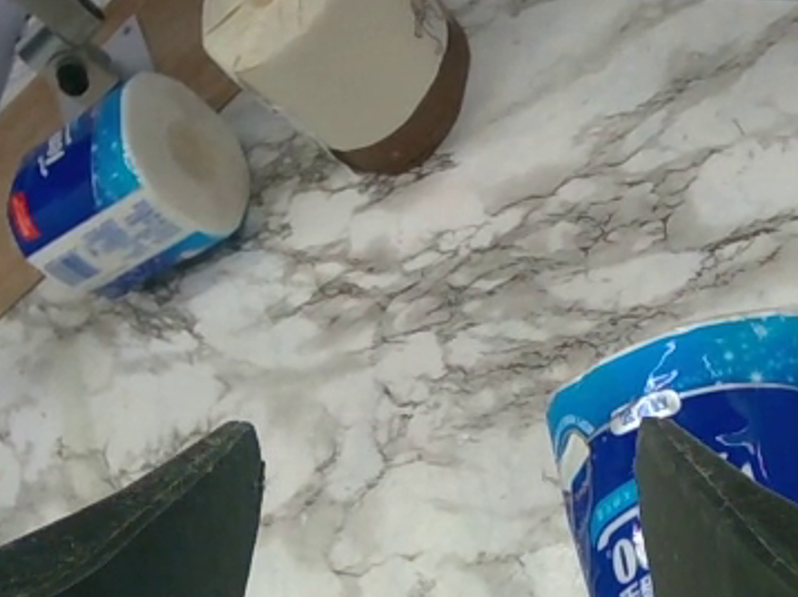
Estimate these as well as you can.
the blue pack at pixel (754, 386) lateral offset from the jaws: 90 mm right
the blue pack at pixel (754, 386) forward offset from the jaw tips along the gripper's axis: 75 mm
